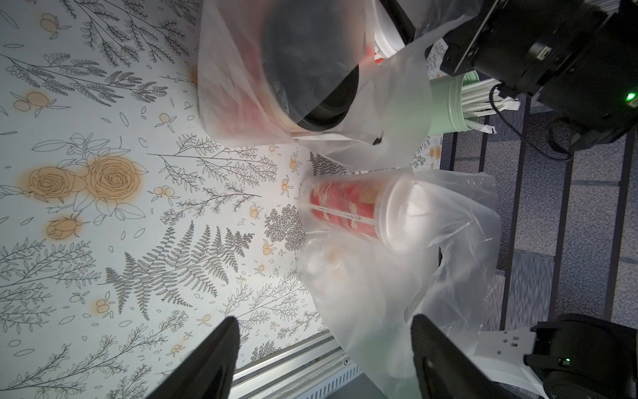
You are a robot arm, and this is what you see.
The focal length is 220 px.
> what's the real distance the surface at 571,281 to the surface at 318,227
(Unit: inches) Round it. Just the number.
25
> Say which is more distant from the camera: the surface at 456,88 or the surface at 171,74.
surface at 456,88
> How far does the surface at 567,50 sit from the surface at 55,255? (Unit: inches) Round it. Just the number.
17
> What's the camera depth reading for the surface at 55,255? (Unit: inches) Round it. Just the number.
8
